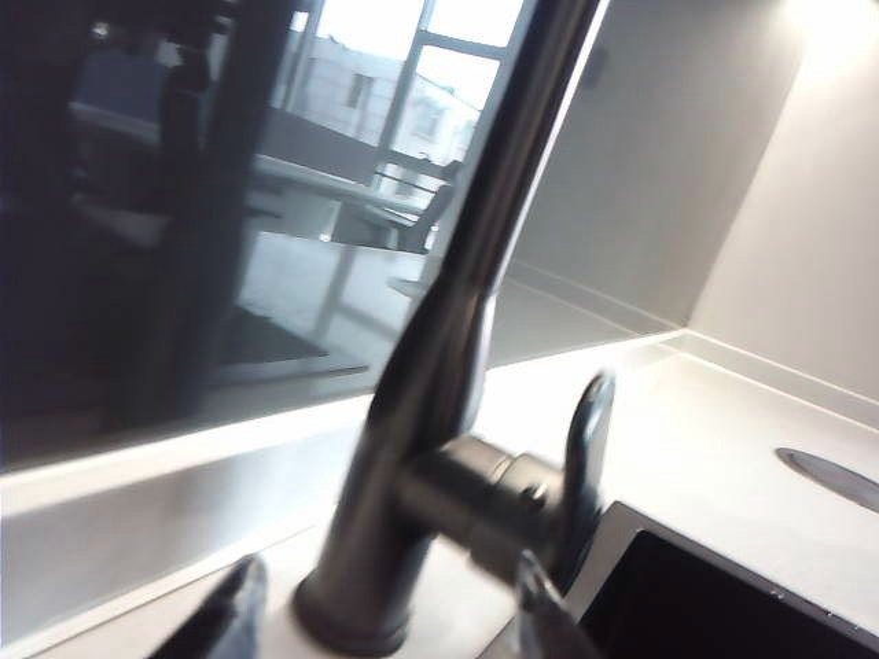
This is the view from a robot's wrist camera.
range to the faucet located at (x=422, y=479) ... 209 mm
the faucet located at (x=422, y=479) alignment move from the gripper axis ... left by 1 mm, down by 66 mm
